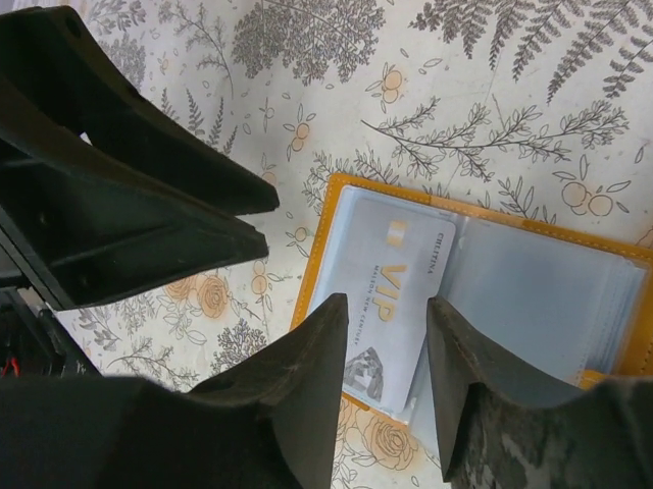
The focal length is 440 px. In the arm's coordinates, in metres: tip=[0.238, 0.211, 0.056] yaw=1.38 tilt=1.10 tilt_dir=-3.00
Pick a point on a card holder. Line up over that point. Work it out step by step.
Card holder: at (569, 294)
Where the gripper would land: (450, 303)
Gap right in the image ≈ 0.049 m
Gap up in the image ≈ 0.003 m
Image right, in the arm's axes = (cos(yaw), sin(yaw)) = (cos(1.38), sin(1.38)) = (0.190, 0.982)
Image up, in the arm's axes = (-sin(yaw), cos(yaw)) = (-0.982, 0.190)
Move = gap right × image right + gap up × image up = 0.049 × (0.190, 0.982) + 0.003 × (-0.982, 0.190) = (0.006, 0.049) m
Target = tip + move = (0.238, 0.211) + (0.006, 0.049) = (0.244, 0.260) m
Distance to move = √(0.006² + 0.049²) = 0.049 m
Lined up already (within 0.02 m)? 0.049 ≥ 0.02, so no
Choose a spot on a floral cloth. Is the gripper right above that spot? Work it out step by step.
Floral cloth: at (608, 117)
Where the gripper would land: (450, 303)
Gap right in the image ≈ 0.066 m
Gap up in the image ≈ 0.069 m
Image right, in the arm's axes = (cos(yaw), sin(yaw)) = (cos(1.38), sin(1.38)) = (0.190, 0.982)
Image up, in the arm's axes = (-sin(yaw), cos(yaw)) = (-0.982, 0.190)
Move = gap right × image right + gap up × image up = 0.066 × (0.190, 0.982) + 0.069 × (-0.982, 0.190) = (-0.055, 0.078) m
Target = tip + move = (0.238, 0.211) + (-0.055, 0.078) = (0.183, 0.289) m
Distance to move = √((-0.055)² + 0.078²) = 0.095 m
Lined up (within 0.02 m)? 0.095 ≥ 0.02, so no
